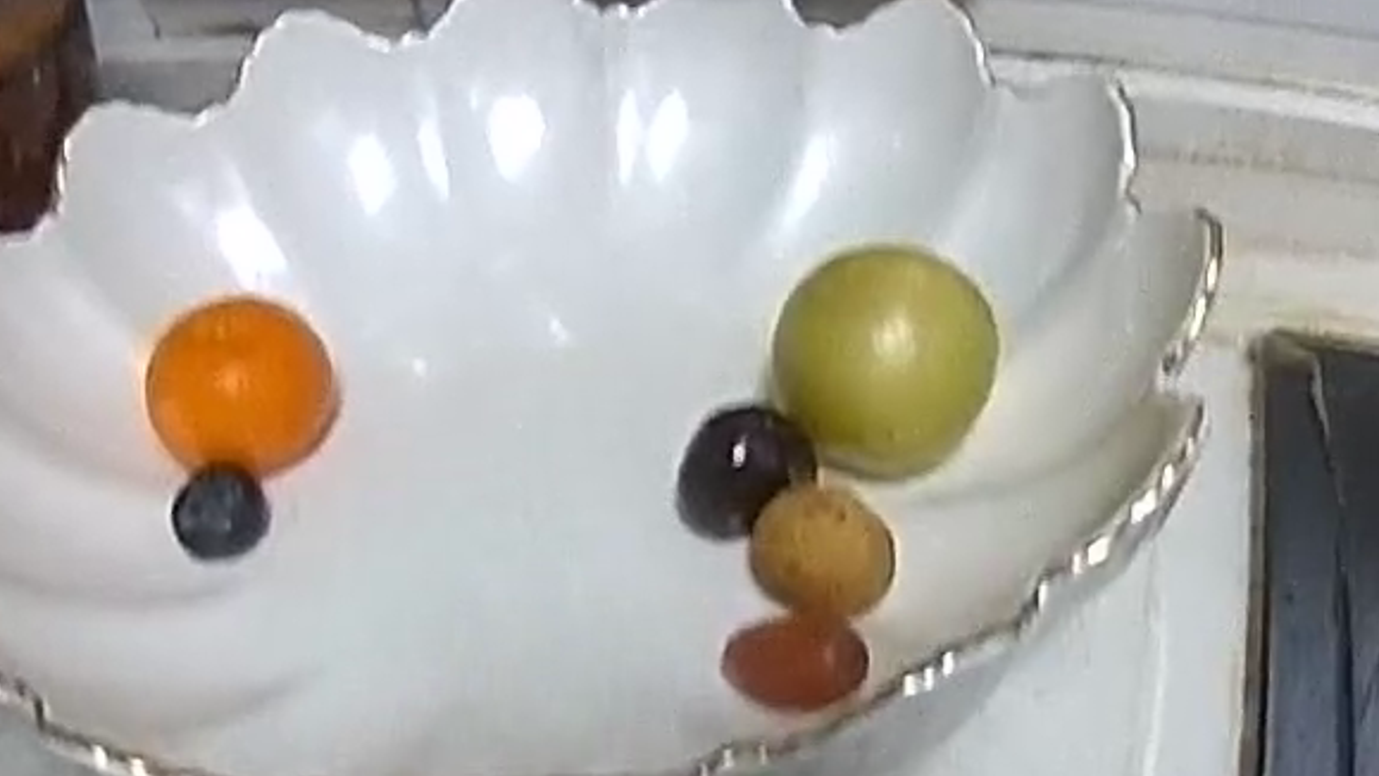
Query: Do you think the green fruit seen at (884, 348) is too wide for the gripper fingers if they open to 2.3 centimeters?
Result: Yes.
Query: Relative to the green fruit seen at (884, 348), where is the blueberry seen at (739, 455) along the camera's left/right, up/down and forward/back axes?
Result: Left by 2.9 centimeters, down by 2.1 centimeters and forward by 0.6 centimeters.
